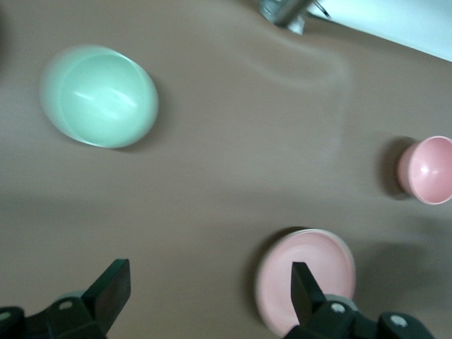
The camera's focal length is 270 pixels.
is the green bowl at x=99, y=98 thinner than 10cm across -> Nope
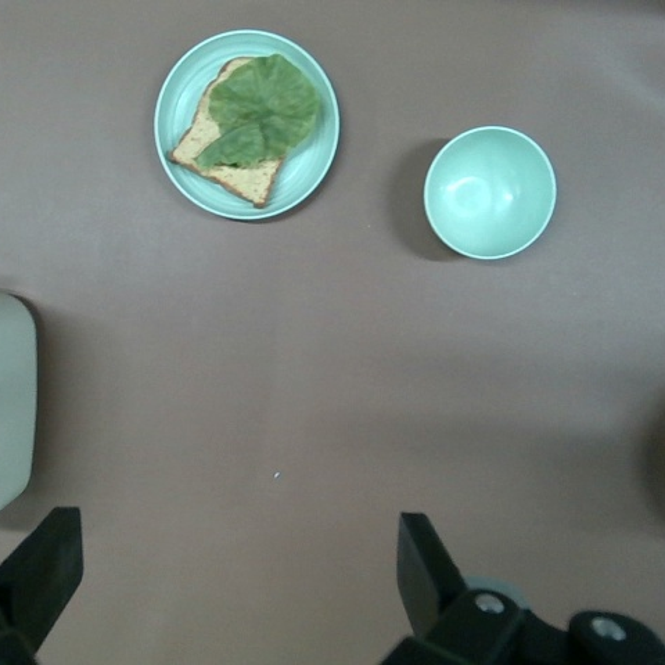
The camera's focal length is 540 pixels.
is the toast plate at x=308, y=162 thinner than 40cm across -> Yep
